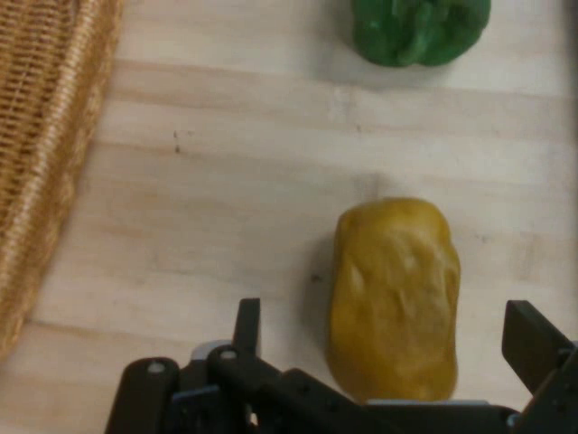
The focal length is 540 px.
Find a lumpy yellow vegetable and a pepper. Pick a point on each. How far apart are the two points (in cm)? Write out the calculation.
Lumpy yellow vegetable: pixel (392, 318), depth ≈ 20.5 cm
Pepper: pixel (396, 32), depth ≈ 26.5 cm
Difference in the image plane ≈ 12.8 cm
Depth difference = 26.5 - 20.5 = 6.0 cm
Total distance = √(difference in the image plane² + depth difference²) = √(12.8² + 6.0²) = 14.1 cm
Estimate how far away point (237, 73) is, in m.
0.29
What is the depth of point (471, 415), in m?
0.11
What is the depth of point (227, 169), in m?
0.28
